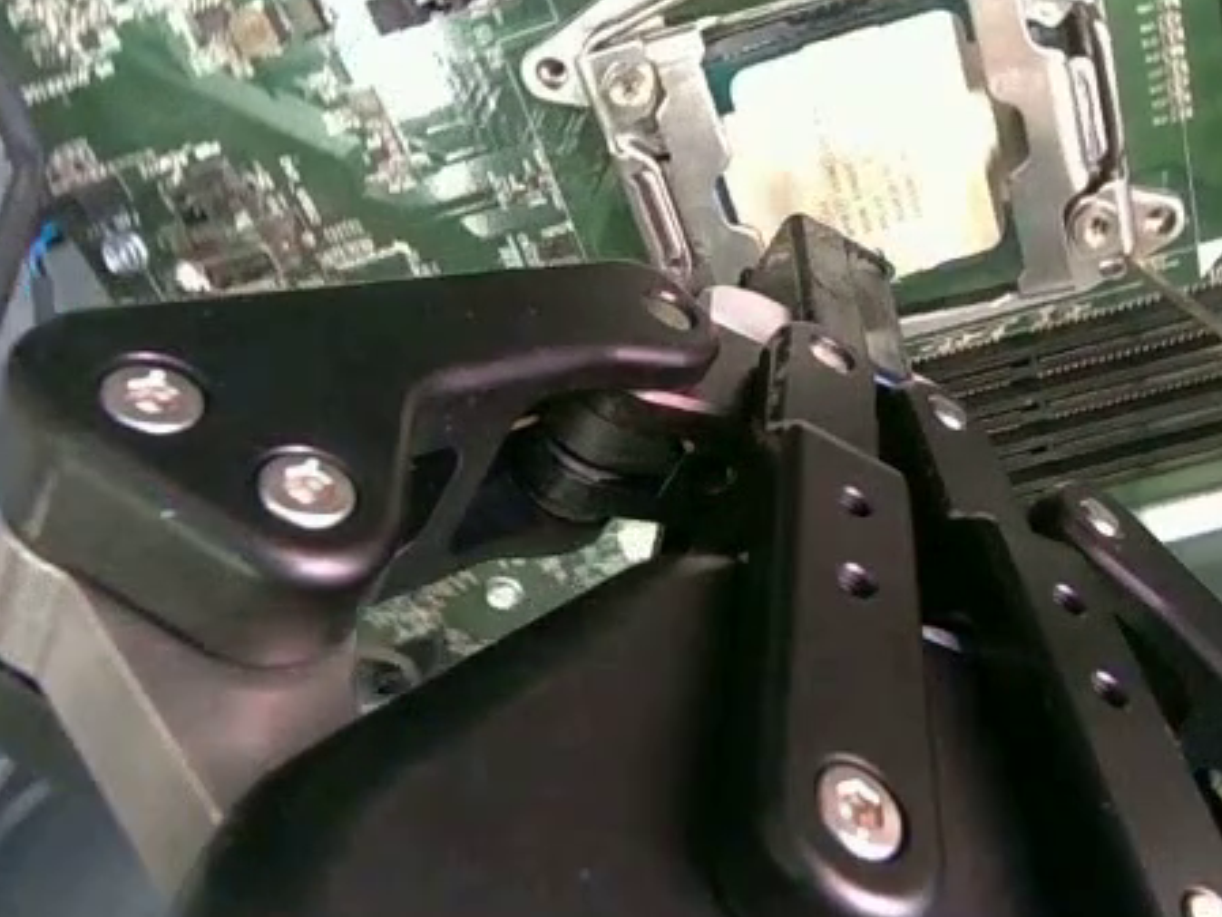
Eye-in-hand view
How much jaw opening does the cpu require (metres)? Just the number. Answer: 0.045
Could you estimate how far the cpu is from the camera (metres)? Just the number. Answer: 0.180
